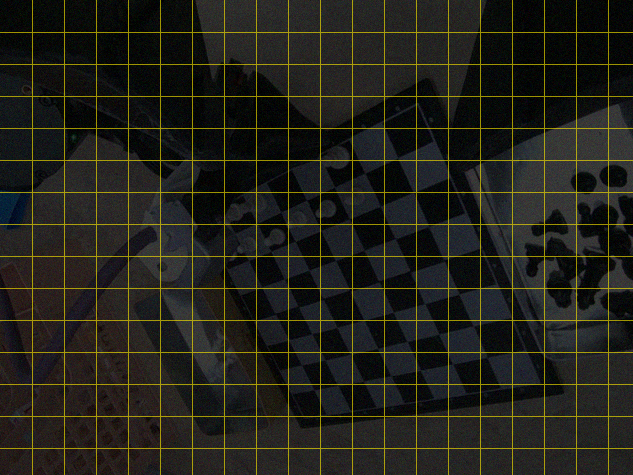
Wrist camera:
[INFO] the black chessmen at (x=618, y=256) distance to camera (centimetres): 30.7
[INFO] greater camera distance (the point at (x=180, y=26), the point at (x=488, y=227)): point at (x=488, y=227)
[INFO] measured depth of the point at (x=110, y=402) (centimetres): 55.6
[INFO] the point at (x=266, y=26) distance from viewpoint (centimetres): 37.8
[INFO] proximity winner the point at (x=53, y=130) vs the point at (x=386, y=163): point at (x=53, y=130)
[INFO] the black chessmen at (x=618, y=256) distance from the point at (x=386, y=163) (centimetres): 18.4
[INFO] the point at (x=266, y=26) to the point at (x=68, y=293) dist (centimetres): 42.0
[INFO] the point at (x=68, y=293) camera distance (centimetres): 55.0
